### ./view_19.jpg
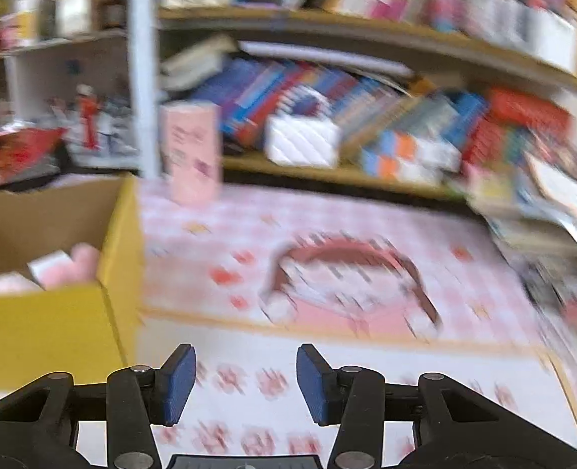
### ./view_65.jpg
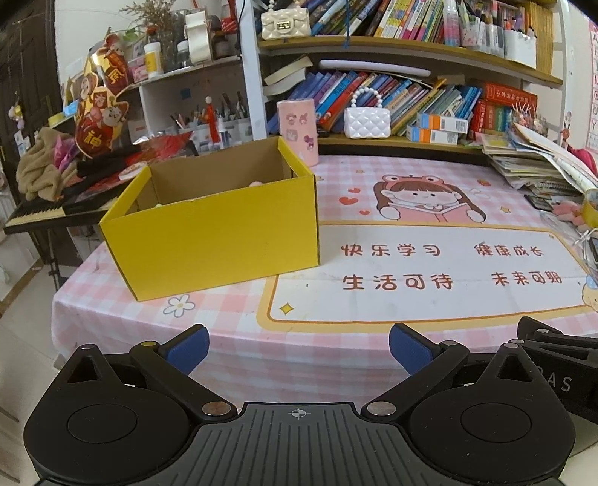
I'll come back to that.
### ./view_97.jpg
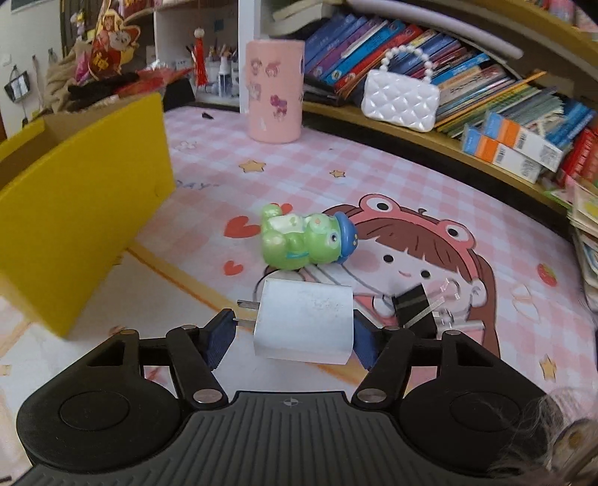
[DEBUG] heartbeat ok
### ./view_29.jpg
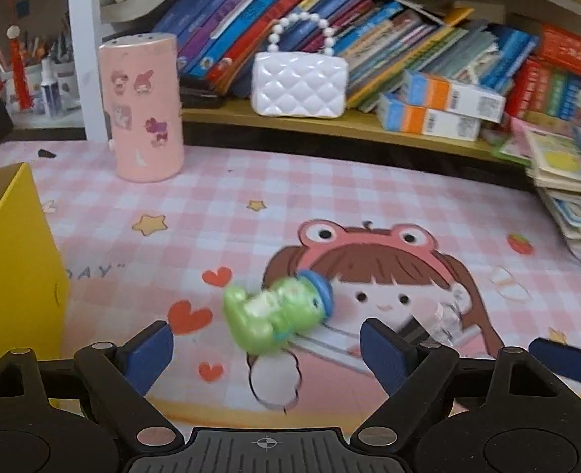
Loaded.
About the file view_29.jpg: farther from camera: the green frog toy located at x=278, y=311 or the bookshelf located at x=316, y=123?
bookshelf

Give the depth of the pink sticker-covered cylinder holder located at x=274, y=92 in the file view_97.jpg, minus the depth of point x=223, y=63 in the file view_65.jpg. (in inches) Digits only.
-14.8

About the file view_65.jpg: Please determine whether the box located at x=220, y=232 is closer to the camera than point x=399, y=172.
Yes.

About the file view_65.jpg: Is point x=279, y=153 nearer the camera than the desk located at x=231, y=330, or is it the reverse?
desk located at x=231, y=330

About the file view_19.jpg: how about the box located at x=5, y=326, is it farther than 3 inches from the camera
Yes.

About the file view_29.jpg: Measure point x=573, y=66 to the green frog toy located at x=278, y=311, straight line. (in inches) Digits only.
24.9

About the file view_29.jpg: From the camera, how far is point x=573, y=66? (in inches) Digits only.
17.9

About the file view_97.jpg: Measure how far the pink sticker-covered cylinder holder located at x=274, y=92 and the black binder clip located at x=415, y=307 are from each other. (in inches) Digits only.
13.1

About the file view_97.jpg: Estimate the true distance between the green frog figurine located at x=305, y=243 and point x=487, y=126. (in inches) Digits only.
14.6

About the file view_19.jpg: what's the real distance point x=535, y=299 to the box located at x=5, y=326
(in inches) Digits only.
24.1

